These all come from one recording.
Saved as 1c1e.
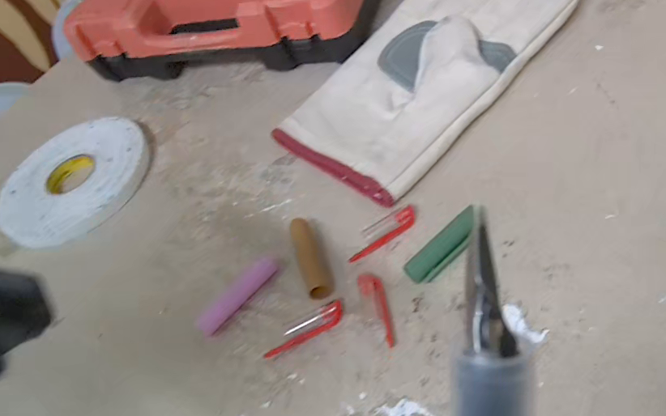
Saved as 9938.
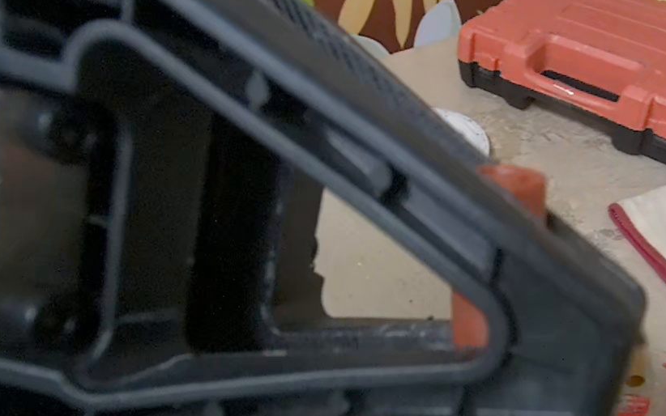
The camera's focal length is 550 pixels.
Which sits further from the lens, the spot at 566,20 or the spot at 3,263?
the spot at 566,20
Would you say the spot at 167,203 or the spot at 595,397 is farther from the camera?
the spot at 167,203
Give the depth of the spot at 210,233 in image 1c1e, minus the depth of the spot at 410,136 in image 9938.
358 millimetres
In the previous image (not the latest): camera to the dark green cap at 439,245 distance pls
322 millimetres
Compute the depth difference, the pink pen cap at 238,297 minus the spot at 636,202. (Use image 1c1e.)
64 millimetres
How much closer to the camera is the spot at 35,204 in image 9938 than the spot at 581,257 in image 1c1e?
215 millimetres
